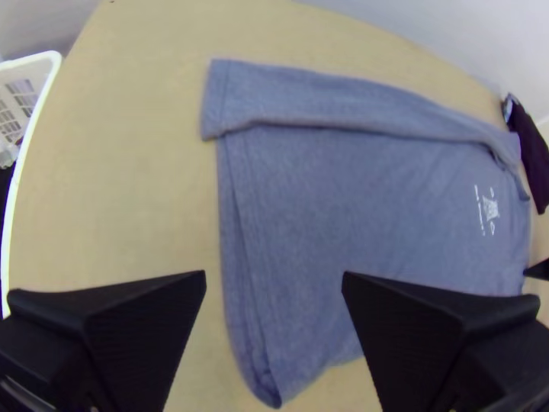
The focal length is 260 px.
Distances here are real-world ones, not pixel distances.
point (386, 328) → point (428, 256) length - 277 millimeters
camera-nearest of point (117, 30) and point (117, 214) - point (117, 214)
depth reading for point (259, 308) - 234 millimeters
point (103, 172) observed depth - 227 millimeters
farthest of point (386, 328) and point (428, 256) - point (428, 256)
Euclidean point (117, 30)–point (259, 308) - 416 millimeters
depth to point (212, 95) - 269 millimeters
